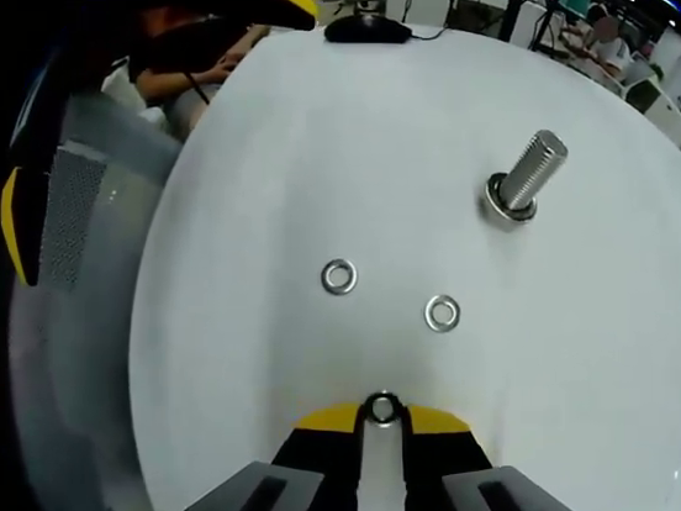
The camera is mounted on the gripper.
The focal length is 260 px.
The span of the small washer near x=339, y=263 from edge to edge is 0.019m.
